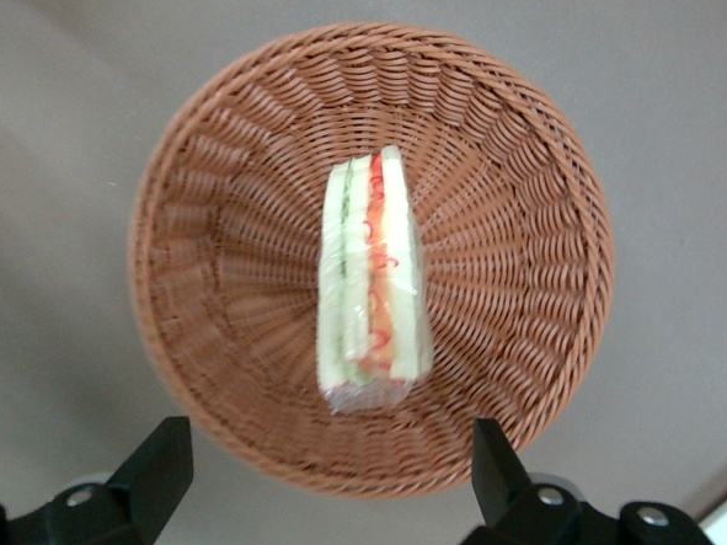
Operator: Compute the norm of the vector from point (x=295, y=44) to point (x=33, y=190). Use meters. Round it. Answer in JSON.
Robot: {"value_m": 0.23}
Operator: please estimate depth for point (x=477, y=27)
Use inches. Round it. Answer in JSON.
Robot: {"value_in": 12}
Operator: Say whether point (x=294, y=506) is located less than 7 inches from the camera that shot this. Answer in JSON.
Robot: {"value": false}
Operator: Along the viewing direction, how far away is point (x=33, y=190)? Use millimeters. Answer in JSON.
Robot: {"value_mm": 350}
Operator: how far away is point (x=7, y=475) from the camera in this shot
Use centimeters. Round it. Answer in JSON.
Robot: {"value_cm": 39}
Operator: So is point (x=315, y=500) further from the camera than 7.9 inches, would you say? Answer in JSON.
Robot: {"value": true}
